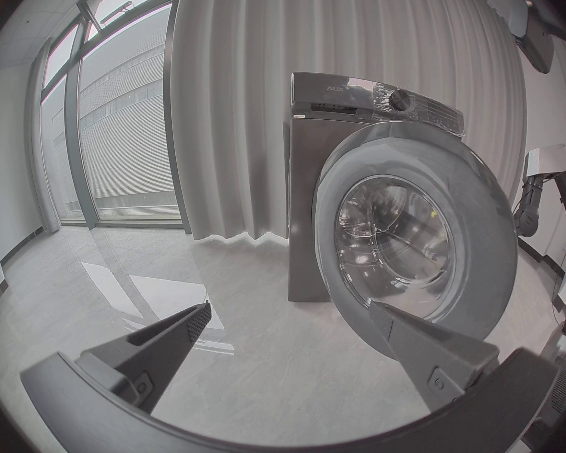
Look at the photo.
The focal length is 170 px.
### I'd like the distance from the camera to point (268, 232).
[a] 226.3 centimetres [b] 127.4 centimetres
b

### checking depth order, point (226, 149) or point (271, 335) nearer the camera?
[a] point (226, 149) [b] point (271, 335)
b

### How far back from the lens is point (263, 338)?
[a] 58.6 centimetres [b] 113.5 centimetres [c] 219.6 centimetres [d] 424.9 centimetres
a

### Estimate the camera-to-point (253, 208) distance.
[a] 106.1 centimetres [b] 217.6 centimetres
a

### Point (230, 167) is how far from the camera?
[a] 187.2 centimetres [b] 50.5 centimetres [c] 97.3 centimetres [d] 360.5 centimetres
c

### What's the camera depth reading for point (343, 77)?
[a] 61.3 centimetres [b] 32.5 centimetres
b

